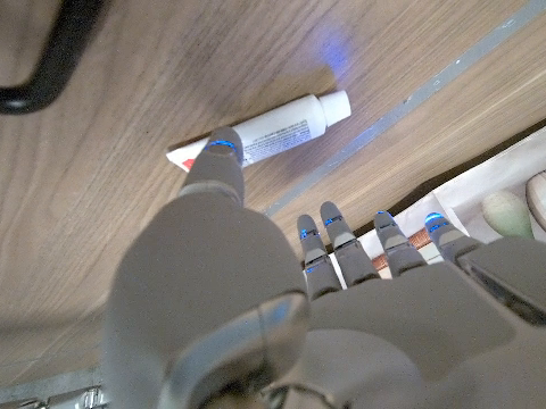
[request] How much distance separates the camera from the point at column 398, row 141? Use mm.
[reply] 244mm.
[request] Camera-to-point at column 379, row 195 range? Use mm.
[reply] 341mm.
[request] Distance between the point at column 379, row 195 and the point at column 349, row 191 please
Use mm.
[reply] 68mm.
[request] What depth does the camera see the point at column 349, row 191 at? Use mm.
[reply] 303mm.
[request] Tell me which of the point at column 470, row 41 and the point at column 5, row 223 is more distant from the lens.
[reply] The point at column 5, row 223.
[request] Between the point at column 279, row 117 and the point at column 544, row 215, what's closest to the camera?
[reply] The point at column 279, row 117.
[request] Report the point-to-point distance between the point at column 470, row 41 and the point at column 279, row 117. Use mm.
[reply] 145mm.
